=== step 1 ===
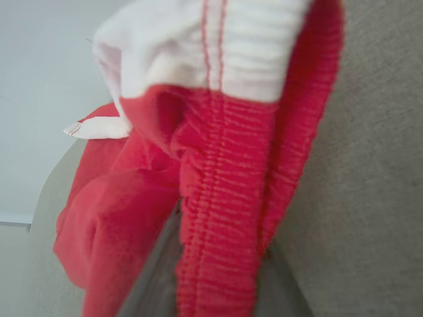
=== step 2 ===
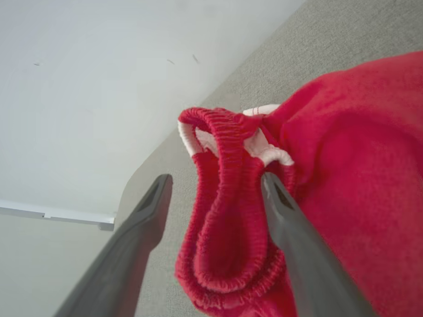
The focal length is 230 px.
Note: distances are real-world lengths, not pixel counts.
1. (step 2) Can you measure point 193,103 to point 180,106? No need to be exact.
approx 3 centimetres
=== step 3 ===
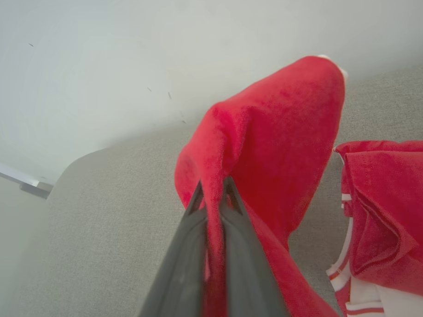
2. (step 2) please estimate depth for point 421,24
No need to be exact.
Point 421,24 sits about 13 centimetres away.
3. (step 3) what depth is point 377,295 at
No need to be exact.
About 15 centimetres.
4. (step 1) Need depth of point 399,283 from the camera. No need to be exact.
Its depth is about 6 centimetres.
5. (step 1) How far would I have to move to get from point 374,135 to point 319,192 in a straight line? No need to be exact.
Looks like 3 centimetres.
